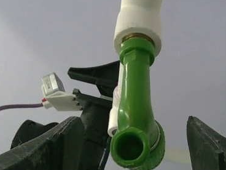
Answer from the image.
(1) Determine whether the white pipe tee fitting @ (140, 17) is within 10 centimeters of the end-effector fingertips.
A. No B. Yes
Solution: B
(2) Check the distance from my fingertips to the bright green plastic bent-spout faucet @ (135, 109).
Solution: 0.5 inches.
